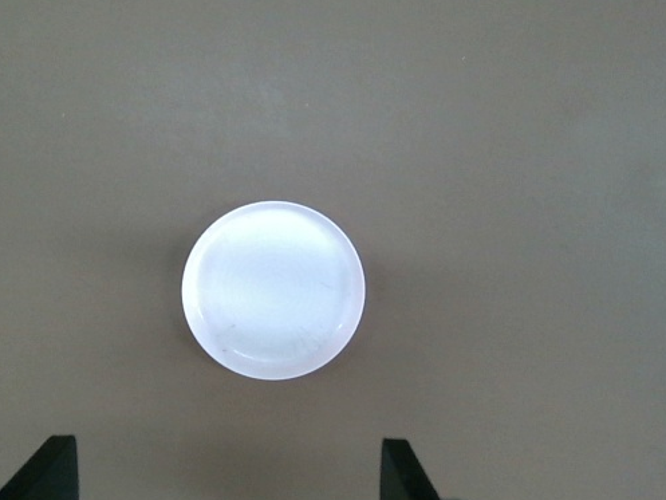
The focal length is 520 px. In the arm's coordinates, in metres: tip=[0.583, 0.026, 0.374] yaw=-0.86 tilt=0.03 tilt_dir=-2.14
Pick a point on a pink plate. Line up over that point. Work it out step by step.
Pink plate: at (272, 291)
Where the gripper would land: (252, 270)
Offset right in the image ~ 0.021 m
Offset up in the image ~ -0.022 m
Image right, in the arm's axes = (cos(yaw), sin(yaw)) = (cos(-0.86), sin(-0.86)) = (0.652, -0.758)
Image up, in the arm's axes = (-sin(yaw), cos(yaw)) = (0.758, 0.652)
Move = offset right * image right + offset up * image up = 0.021 * (0.652, -0.758) + (-0.022) * (0.758, 0.652) = (-0.003, -0.030) m
New position = tip + move = (0.583, 0.026) + (-0.003, -0.030) = (0.580, -0.004) m
Length of the move = sqrt((-0.003)**2 + (-0.030)**2) = 0.030 m
Lined up before the move (within 0.02 m)? 0.030 >= 0.02, so no
